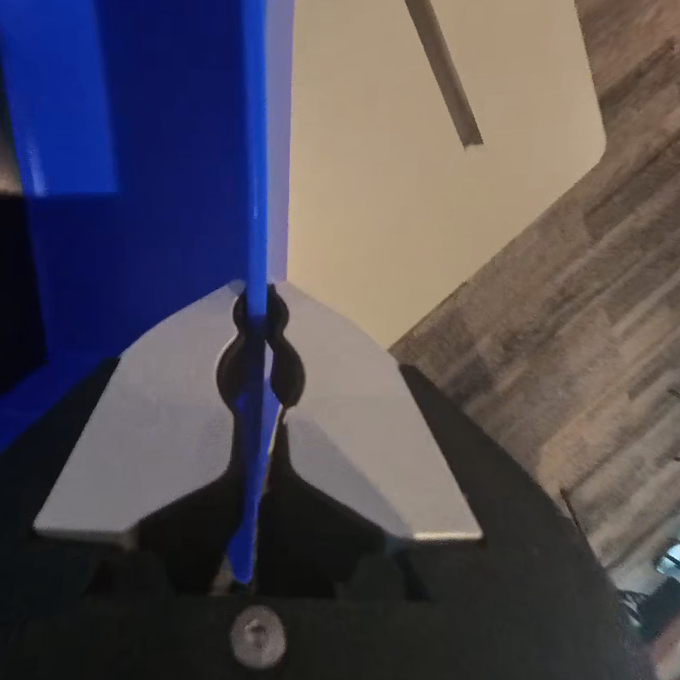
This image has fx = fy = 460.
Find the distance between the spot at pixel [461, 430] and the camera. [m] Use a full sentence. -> In camera coordinates, the spot at pixel [461, 430] has a depth of 0.086m.
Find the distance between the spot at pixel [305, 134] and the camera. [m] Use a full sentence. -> In camera coordinates, the spot at pixel [305, 134] has a depth of 0.429m.
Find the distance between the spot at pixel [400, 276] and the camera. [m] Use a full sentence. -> In camera coordinates, the spot at pixel [400, 276] has a depth of 0.553m.
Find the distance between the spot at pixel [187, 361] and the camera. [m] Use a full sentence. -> In camera coordinates, the spot at pixel [187, 361] has a depth of 0.091m.
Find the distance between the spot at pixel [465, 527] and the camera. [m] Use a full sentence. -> In camera coordinates, the spot at pixel [465, 527] has a depth of 0.070m.
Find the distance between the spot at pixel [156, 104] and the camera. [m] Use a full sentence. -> In camera coordinates, the spot at pixel [156, 104] has a depth of 0.173m.
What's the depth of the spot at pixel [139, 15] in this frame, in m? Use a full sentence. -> The photo places the spot at pixel [139, 15] at a depth of 0.160m.
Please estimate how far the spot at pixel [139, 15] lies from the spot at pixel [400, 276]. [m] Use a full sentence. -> Taking depth into account, the spot at pixel [139, 15] and the spot at pixel [400, 276] are 0.420m apart.
